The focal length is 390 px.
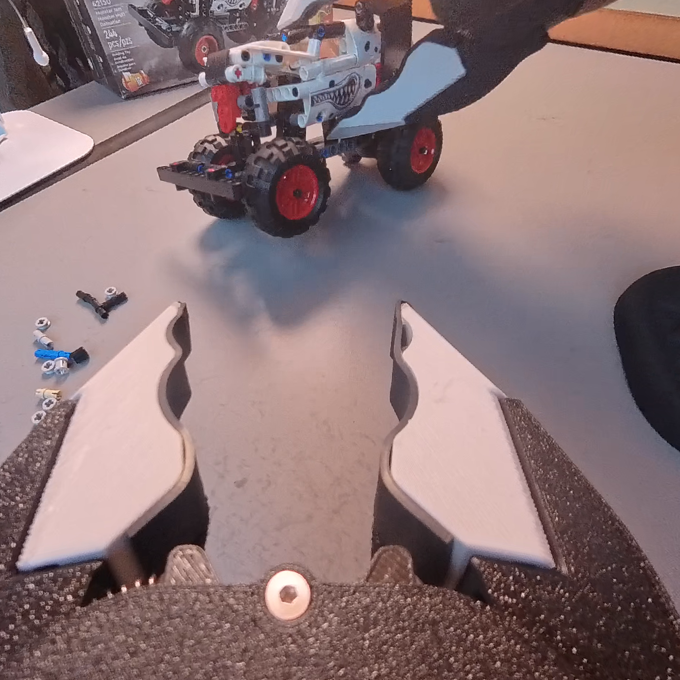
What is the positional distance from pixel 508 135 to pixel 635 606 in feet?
1.271

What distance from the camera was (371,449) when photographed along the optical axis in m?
0.191

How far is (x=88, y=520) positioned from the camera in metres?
0.060

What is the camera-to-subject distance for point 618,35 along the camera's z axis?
453 millimetres

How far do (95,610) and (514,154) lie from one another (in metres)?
0.392

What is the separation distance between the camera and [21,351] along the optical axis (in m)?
0.219

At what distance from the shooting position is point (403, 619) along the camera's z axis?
0.050m

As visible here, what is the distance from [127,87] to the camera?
41.7 cm

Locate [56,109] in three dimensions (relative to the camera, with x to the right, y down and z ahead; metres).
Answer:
(-0.325, -0.260, 0.416)

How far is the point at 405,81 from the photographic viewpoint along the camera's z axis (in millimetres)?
220

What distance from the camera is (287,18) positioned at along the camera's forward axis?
225mm

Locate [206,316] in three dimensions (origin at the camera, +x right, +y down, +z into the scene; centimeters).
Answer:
(-8.6, -1.5, 23.9)

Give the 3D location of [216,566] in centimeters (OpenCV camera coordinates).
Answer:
(-5.3, 9.5, 15.7)

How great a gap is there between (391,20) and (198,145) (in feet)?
0.449

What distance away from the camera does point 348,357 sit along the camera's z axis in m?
0.223
